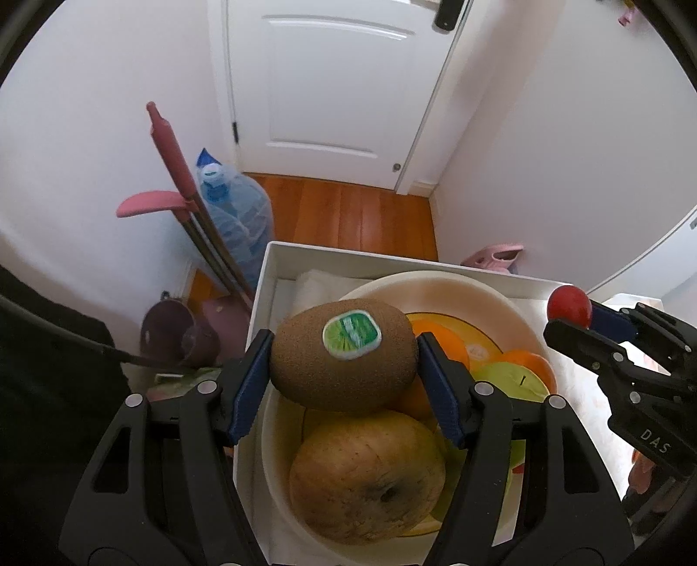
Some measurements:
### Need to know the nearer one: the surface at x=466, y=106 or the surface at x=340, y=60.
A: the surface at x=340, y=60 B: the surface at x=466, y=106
A

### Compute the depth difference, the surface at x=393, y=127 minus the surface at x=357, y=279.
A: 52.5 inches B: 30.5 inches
B

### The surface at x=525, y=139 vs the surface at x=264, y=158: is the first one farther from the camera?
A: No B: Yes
A

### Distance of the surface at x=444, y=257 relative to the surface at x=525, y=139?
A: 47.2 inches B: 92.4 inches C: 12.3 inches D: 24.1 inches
D

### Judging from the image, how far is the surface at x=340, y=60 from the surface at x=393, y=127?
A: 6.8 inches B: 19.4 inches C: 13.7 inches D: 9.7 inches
C

